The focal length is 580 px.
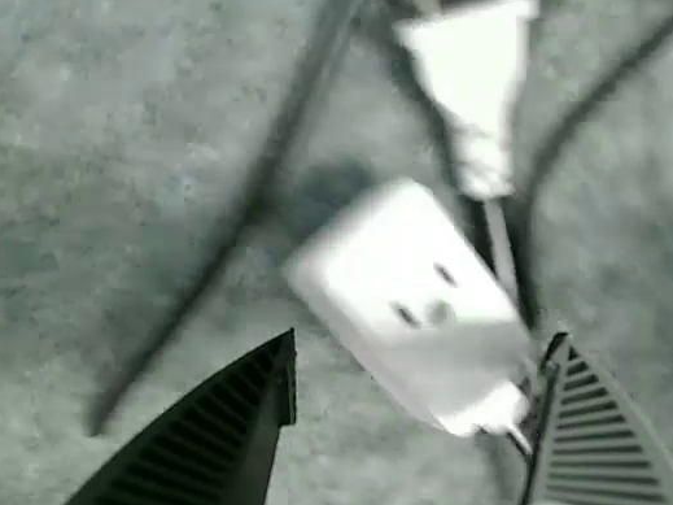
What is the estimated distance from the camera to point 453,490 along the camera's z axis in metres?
0.15

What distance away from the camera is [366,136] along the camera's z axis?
126 millimetres

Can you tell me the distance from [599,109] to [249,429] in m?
0.09

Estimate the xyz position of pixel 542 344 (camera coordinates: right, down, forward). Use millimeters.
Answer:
(48, 22, 138)

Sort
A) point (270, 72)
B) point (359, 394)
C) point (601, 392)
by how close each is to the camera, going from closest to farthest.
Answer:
point (601, 392) < point (270, 72) < point (359, 394)

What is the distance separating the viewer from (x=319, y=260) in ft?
0.36

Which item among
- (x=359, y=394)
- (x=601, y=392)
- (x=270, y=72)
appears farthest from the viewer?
(x=359, y=394)

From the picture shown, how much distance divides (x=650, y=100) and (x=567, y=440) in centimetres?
7.4

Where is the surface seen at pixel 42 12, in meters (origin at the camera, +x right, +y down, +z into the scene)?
(-0.060, -0.049, 0.120)

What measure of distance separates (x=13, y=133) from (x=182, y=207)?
0.128 feet

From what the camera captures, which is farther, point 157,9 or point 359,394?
point 359,394

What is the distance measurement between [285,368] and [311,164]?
44 mm

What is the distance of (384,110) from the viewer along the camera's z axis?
12.4 cm

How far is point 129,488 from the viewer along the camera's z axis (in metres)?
0.08

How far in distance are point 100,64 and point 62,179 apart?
2.7 centimetres

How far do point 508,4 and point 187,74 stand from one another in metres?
0.06

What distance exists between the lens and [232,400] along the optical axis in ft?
0.35

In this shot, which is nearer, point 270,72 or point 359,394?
point 270,72

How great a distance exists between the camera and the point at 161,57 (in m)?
0.12

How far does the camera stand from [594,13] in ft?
0.38

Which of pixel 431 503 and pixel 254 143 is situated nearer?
pixel 254 143

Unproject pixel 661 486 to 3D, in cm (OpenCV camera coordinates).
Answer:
(4.5, 3.3, 8.2)

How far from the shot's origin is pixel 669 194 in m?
0.13
